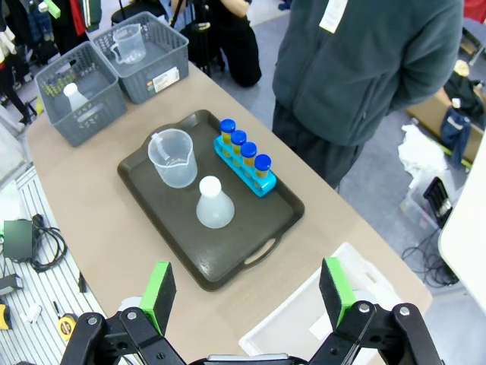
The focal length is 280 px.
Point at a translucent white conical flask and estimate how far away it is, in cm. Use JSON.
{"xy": [215, 211], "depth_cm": 54.8}
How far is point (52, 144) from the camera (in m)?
0.701
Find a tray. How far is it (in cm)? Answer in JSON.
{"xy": [213, 255], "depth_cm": 57.9}
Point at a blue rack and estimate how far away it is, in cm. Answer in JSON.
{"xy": [260, 186], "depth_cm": 59.5}
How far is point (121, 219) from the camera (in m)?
0.612
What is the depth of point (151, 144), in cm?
56.0
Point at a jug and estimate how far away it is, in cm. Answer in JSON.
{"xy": [171, 151], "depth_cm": 63.8}
